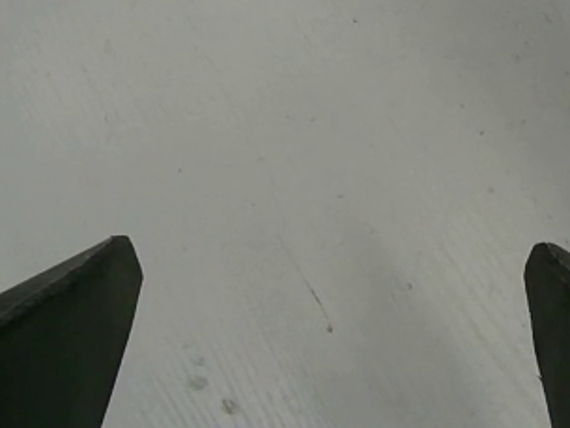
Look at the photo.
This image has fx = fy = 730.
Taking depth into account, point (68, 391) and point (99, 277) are 21 mm apart.
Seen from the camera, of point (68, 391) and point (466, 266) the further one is point (466, 266).
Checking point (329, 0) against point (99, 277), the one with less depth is point (99, 277).
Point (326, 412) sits 277 mm from the camera.
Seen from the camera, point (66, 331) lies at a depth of 119 mm.
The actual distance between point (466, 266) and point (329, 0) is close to 127 mm.
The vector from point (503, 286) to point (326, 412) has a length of 82 mm.
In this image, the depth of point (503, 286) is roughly 274 mm.
